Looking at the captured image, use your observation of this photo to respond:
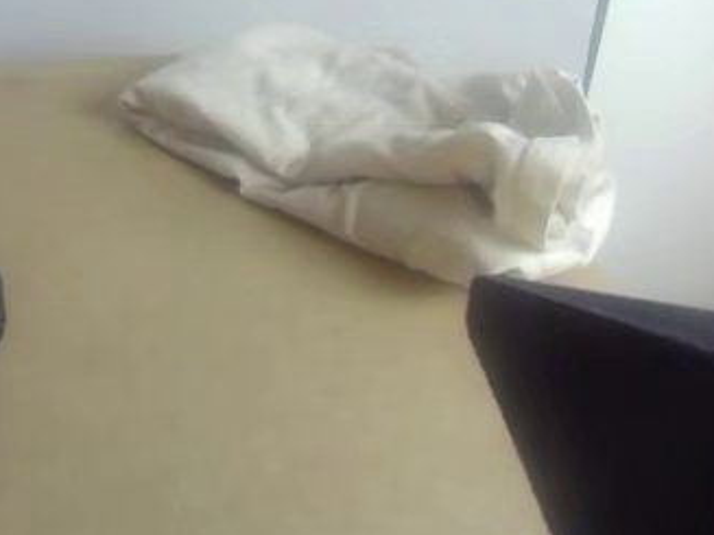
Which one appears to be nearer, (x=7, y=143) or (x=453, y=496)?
(x=453, y=496)

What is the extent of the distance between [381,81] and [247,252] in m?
0.14

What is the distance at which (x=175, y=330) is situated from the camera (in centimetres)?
31.9

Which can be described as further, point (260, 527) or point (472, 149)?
point (472, 149)

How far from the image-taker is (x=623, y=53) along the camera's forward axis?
0.84 metres

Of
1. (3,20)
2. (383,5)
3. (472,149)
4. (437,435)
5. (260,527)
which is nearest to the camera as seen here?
(260,527)

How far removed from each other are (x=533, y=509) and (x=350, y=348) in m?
0.11

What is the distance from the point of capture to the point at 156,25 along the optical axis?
64.5 cm

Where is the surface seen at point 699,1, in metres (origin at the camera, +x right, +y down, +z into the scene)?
(0.443, -0.307, 0.833)

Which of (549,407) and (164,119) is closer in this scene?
(549,407)

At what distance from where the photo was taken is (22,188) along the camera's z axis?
38.4 cm

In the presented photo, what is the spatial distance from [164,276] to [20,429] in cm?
10.9

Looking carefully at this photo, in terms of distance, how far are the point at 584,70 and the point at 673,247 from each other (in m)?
0.40

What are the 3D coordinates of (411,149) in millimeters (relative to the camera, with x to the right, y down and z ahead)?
(26, -56, 356)

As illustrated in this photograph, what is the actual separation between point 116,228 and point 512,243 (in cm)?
19.5

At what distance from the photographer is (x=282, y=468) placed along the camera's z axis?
27.1cm

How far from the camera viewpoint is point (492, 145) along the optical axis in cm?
32.6

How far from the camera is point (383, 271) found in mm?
369

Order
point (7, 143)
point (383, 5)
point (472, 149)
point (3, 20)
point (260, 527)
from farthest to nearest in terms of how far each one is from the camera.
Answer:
point (383, 5), point (3, 20), point (7, 143), point (472, 149), point (260, 527)

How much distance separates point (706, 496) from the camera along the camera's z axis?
2.52 inches

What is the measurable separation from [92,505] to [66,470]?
19 mm

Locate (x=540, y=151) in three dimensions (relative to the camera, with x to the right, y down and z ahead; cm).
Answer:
(8.1, -4.8, 32.1)

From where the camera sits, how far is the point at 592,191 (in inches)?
13.71
